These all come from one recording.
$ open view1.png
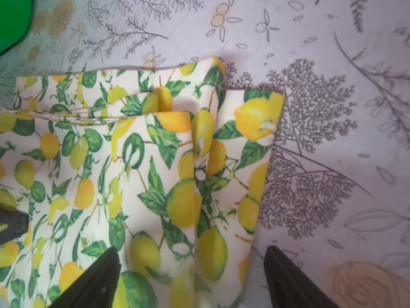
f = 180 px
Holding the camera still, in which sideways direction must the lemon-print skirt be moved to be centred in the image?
right
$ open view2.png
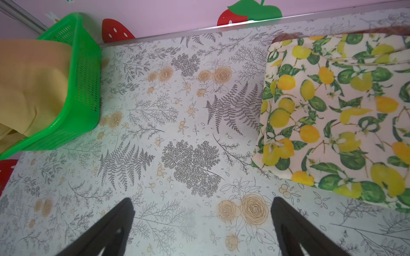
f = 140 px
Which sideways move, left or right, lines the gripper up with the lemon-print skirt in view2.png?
right
